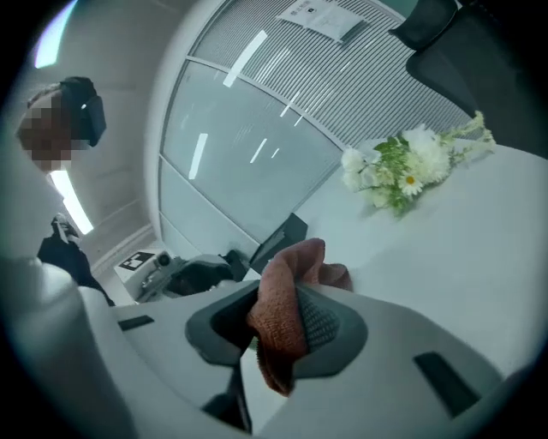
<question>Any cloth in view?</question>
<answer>yes</answer>
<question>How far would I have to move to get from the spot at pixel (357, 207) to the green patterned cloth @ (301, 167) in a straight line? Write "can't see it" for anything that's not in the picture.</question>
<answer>can't see it</answer>
